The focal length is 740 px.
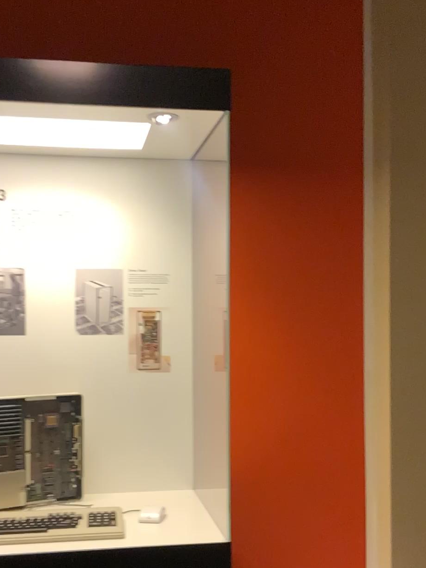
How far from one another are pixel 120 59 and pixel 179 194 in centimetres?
76

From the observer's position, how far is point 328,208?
255 centimetres

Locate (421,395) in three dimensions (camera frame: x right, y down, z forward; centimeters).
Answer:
(69, 37, 245)

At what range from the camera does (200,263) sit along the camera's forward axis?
1.84m

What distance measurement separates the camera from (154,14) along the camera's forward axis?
2.46 meters

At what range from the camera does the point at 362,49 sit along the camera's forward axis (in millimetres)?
2607

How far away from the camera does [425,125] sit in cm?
249

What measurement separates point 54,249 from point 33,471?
1.76 feet

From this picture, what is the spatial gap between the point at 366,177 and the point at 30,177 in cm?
126

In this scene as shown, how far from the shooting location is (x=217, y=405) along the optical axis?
2.34 m

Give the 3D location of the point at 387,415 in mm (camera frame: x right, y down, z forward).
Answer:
(576, 438, 2435)

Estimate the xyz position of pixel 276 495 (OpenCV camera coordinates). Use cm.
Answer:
(21, 71, 246)

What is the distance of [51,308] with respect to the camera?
177 cm

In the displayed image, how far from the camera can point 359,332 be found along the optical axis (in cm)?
255

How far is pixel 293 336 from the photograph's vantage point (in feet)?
8.21

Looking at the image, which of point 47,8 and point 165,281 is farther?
point 47,8

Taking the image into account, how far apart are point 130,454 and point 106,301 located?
38 cm

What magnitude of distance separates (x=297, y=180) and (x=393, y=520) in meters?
1.18

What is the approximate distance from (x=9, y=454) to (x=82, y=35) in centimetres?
135
